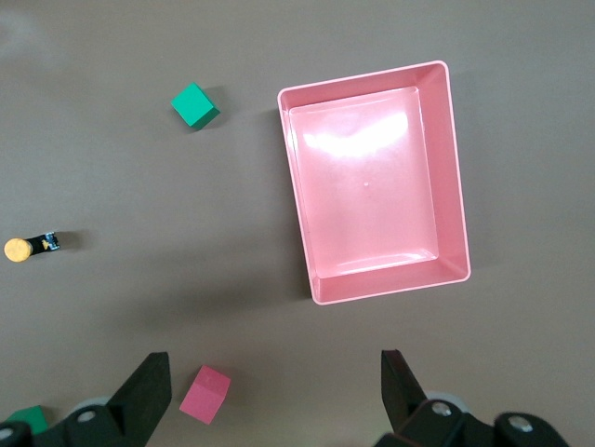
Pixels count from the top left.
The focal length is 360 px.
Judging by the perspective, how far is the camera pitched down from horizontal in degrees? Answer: 81°
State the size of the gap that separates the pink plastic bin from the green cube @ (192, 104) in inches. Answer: 4.1in
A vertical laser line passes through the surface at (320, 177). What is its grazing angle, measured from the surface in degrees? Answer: 90°
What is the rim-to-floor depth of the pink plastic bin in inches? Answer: 3.3in
